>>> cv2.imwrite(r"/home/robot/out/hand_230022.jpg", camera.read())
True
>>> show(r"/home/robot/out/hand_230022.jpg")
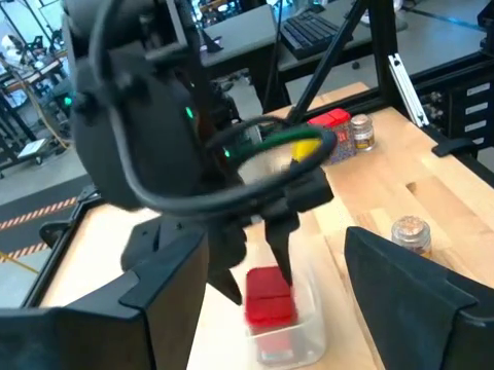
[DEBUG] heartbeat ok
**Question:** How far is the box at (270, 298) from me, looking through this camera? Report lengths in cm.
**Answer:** ~31.9 centimetres

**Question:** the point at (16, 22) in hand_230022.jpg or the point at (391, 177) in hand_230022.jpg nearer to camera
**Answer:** the point at (391, 177) in hand_230022.jpg

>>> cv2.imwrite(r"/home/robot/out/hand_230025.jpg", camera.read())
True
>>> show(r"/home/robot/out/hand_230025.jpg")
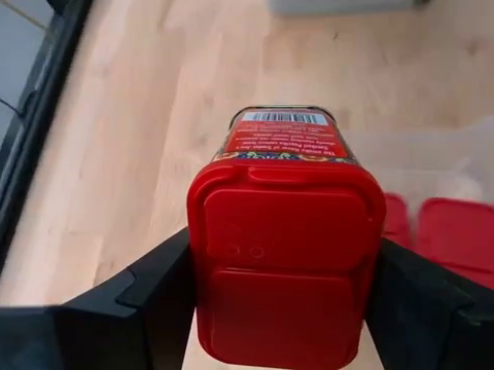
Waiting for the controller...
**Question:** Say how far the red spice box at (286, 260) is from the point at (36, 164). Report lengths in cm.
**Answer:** ~40.1 centimetres

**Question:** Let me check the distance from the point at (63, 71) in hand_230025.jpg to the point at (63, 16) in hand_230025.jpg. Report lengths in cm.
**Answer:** ~10.0 centimetres

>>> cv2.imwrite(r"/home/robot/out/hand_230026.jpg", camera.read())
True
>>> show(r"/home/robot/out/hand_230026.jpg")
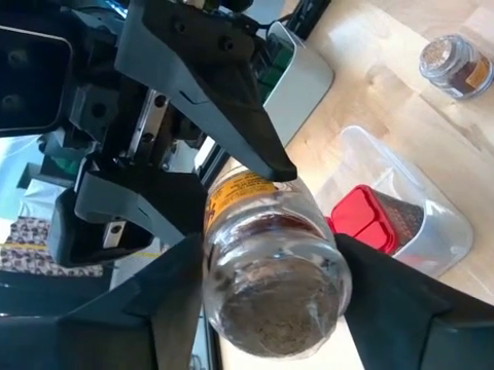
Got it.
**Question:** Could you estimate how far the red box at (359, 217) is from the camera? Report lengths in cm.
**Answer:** ~27.6 centimetres

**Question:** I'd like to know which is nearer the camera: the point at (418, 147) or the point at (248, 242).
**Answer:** the point at (248, 242)

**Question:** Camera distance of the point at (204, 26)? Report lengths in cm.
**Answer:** ~13.3 centimetres

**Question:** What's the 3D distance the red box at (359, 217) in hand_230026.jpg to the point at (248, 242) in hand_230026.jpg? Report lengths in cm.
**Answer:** ~21.5 centimetres

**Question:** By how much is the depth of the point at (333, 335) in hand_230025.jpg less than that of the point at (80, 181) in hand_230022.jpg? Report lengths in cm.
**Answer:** 311.5 centimetres

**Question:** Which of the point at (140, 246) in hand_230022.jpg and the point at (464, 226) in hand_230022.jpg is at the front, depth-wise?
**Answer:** the point at (140, 246) in hand_230022.jpg

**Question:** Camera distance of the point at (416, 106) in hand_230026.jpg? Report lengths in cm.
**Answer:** ~36.3 centimetres

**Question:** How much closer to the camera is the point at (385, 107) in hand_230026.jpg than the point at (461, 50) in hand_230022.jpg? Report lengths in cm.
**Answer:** 235.5 centimetres

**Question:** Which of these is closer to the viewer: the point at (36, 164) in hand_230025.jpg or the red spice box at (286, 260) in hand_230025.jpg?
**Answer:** the red spice box at (286, 260) in hand_230025.jpg

